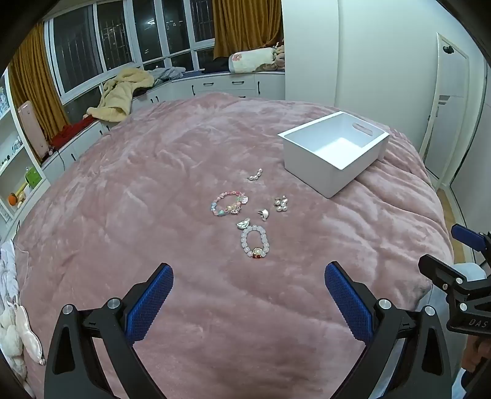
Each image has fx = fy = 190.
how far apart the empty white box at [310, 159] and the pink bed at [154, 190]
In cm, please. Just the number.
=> 39.2
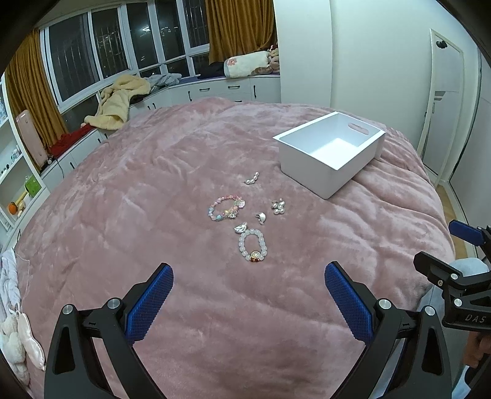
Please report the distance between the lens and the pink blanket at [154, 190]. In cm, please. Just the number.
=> 46.8
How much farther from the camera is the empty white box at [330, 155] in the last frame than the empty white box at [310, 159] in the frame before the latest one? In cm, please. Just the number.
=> 13.2
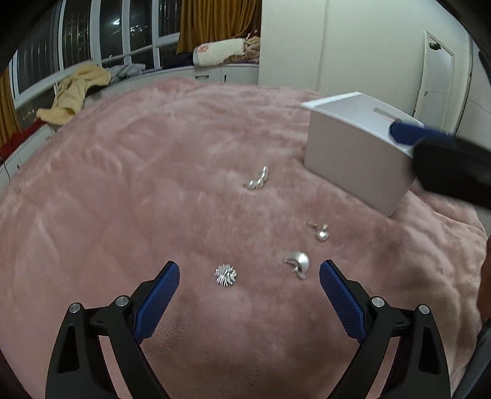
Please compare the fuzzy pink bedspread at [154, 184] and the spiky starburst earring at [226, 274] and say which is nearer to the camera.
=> spiky starburst earring
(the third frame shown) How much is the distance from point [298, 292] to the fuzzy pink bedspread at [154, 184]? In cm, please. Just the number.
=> 21.0
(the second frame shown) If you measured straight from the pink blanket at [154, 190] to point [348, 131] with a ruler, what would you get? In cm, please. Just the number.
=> 62.0
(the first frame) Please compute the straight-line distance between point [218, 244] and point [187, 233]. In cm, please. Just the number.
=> 7.2
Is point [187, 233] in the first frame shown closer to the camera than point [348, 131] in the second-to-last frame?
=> yes
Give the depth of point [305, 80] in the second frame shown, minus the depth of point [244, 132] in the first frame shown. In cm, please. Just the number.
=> 44.5
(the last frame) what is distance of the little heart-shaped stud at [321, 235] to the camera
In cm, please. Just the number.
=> 18.9
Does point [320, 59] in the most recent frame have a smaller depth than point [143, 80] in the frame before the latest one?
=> yes
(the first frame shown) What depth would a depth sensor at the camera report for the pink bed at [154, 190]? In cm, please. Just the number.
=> 45.3
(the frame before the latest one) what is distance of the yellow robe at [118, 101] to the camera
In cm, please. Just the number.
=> 135.9
